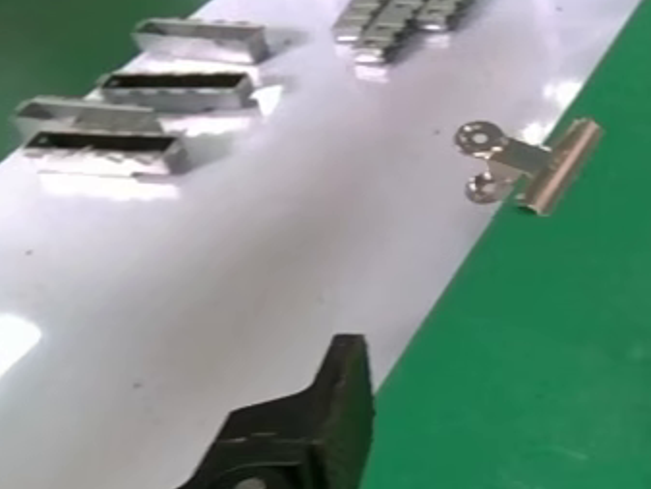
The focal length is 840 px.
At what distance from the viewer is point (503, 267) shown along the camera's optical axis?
1.178ft

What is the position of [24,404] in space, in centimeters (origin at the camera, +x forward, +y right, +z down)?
(52.1, -16.6, 9.3)

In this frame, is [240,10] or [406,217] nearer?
[406,217]

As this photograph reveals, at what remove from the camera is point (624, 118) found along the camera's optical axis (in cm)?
41.4

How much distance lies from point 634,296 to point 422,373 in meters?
0.09

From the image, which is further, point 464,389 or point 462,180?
point 462,180

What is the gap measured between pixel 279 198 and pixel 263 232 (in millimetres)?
35

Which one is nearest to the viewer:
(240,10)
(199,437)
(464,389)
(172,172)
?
(464,389)

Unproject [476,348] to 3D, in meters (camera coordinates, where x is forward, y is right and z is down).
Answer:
(0.330, 0.060, 0.041)

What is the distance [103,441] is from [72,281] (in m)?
0.14

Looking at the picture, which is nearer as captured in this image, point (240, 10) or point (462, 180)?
point (462, 180)

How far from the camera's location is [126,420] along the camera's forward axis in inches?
19.38

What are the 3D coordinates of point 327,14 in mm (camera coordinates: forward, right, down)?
(803, 7, -207)

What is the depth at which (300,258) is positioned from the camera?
1.835 ft

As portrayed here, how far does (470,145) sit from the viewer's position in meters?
0.41

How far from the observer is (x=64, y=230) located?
642 millimetres

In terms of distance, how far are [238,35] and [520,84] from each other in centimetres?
24.7

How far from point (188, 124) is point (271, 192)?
128mm

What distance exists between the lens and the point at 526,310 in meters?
0.34

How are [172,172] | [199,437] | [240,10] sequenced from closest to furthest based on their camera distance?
[199,437] < [172,172] < [240,10]

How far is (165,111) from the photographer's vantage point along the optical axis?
726 mm

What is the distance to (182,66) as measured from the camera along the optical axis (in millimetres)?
769

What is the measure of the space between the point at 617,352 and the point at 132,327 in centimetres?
32.9
